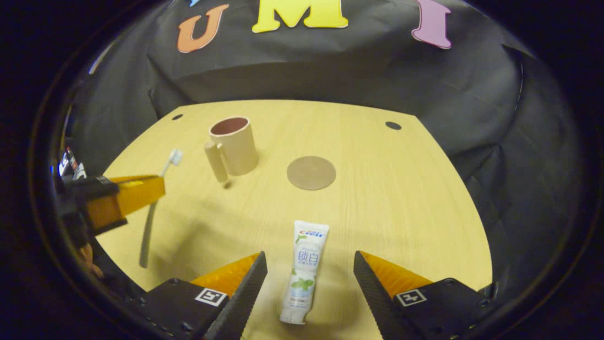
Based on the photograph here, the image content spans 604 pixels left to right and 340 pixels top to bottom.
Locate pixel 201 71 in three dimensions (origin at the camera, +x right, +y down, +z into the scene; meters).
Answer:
(-0.452, -0.491, 0.572)

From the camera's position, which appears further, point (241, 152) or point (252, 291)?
point (241, 152)

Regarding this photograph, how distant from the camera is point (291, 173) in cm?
31.0

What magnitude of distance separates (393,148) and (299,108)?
1.081ft

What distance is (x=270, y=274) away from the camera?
0.575 ft

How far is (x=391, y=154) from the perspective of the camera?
0.36m

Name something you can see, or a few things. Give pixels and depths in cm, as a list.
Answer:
- white toothpaste tube (303,270): 16.4 cm
- round brown coaster (311,173): 31.1 cm
- wooden counter (401,204): 25.6 cm

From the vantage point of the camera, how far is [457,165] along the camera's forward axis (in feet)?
1.84

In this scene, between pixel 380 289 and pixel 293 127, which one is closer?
pixel 380 289

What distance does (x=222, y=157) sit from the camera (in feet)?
0.88

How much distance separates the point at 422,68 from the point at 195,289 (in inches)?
29.73

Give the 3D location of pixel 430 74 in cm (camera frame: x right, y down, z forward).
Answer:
(44.1, -39.4, 41.0)

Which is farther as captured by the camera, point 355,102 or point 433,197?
point 355,102

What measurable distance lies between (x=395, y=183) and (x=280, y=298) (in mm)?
282

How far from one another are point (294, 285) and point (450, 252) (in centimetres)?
24.3

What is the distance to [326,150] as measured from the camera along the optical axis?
369 millimetres

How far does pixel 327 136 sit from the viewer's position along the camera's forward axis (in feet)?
1.34

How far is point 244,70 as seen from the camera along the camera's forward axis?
560mm
